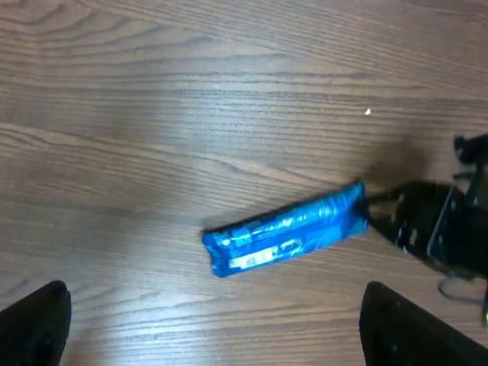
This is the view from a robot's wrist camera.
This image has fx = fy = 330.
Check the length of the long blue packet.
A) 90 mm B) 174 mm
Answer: B
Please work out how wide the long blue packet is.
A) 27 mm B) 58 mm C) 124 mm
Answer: B
